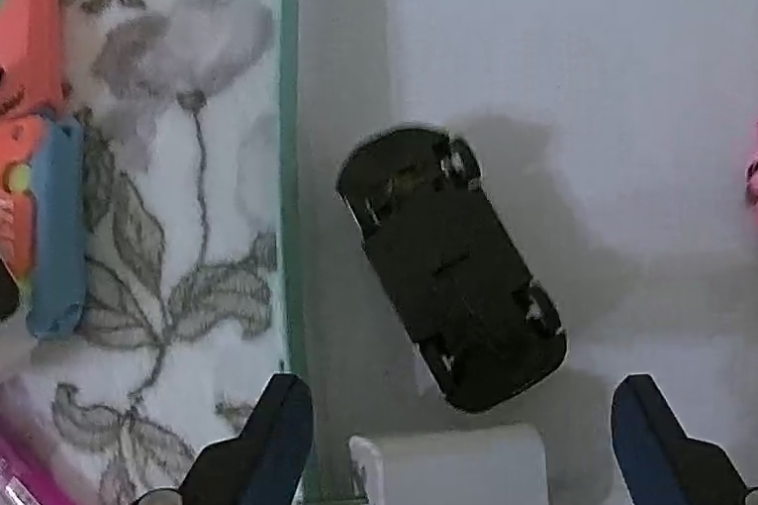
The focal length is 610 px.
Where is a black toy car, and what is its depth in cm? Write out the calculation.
Position in the image: (451, 271)
Edge pixels: (383, 134), (519, 393)
Apparent size = sqrt((519 - 383)^2 + (393 - 134)^2) = 293 px
Real size ≈ 7.3 cm
Depth = focal length * real size / apparent size = 610 * 7.3 / 293 = 15.2 cm
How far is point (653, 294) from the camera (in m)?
0.174
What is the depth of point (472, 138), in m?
0.183
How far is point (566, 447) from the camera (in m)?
0.162
